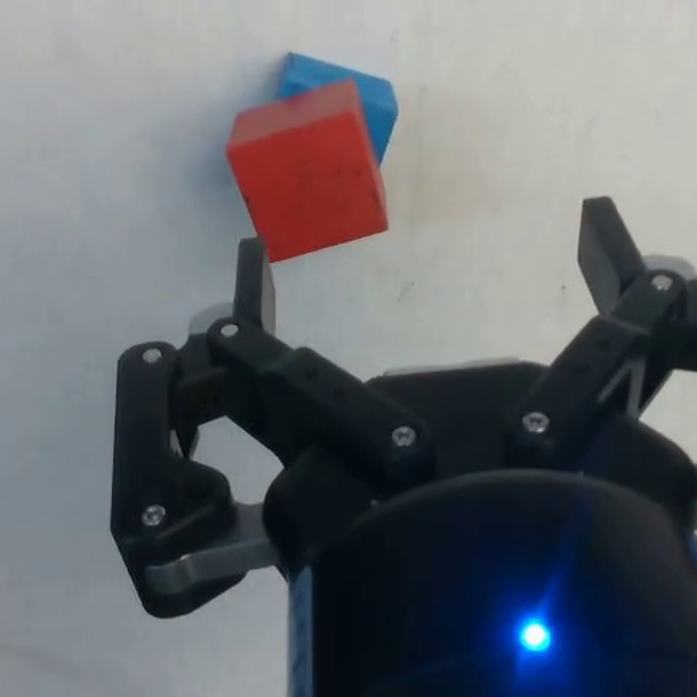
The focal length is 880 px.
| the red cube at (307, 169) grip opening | 5.0 cm |
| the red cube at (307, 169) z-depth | 32.4 cm |
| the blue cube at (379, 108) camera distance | 36.3 cm |
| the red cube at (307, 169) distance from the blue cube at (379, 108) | 5.9 cm |
